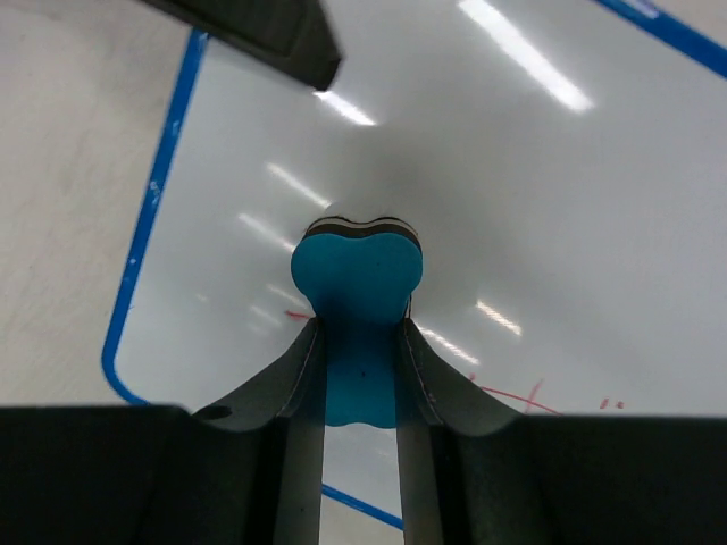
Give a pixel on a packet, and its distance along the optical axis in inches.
There isn't a packet in this view.

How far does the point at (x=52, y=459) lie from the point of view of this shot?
1.3 inches from the camera.

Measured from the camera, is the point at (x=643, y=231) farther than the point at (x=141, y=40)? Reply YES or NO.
NO

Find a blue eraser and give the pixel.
(x=358, y=273)

